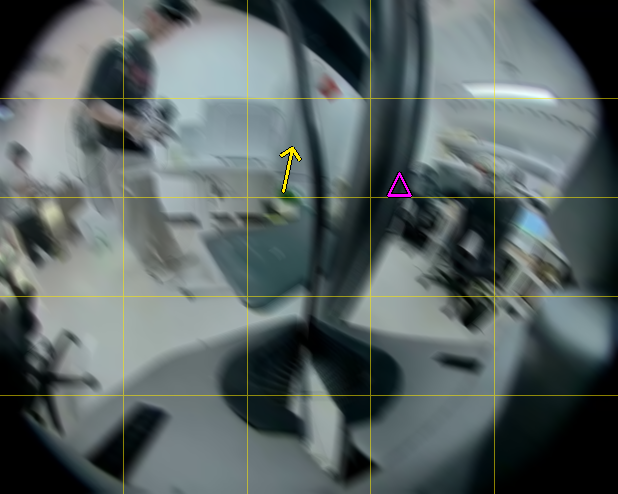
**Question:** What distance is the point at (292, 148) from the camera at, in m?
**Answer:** About 0.889 meters.

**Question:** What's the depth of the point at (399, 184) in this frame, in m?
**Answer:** About 0.134 meters.

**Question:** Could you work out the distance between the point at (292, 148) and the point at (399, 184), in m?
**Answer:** About 0.980 meters.

